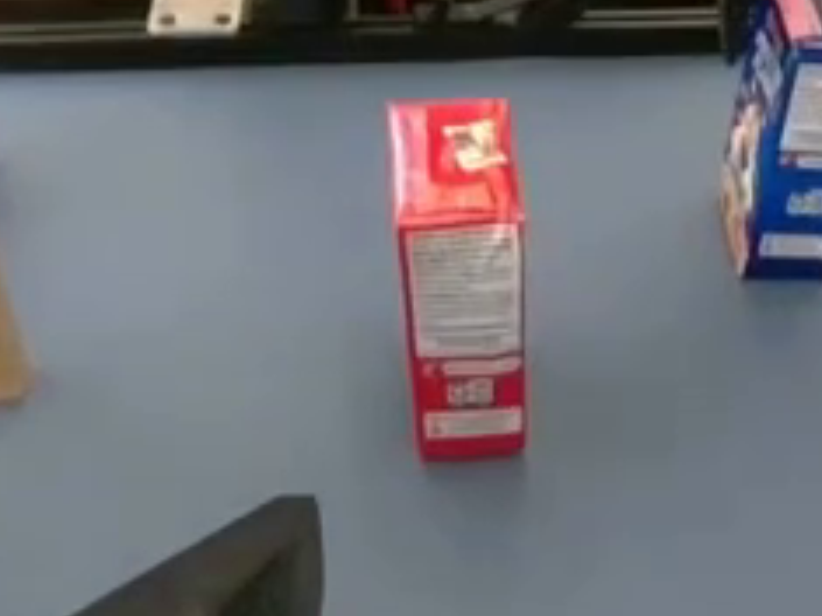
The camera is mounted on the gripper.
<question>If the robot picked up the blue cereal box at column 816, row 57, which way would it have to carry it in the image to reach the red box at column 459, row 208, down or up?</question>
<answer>down</answer>
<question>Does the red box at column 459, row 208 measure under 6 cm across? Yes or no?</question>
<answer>yes</answer>
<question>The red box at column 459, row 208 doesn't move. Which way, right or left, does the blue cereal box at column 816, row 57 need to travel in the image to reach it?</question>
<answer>left</answer>
